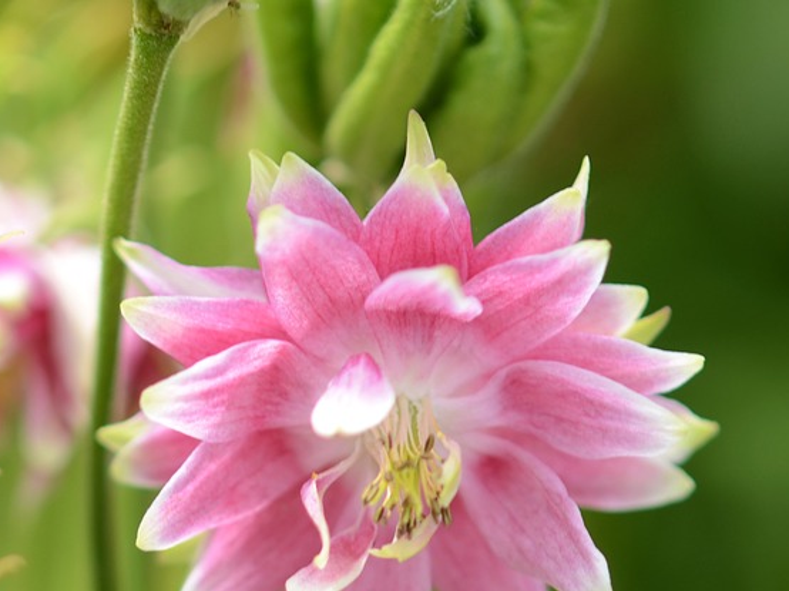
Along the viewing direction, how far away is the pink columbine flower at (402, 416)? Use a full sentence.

The distance between the camera and the pink columbine flower at (402, 416) comes out to 21.2 centimeters.

